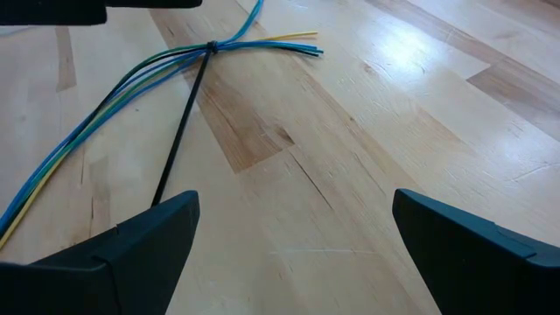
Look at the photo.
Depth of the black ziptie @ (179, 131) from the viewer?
21.2 centimetres.
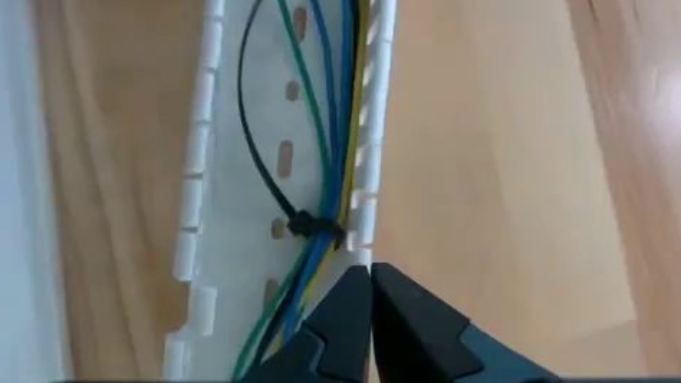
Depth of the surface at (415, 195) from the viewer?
17.2 centimetres.
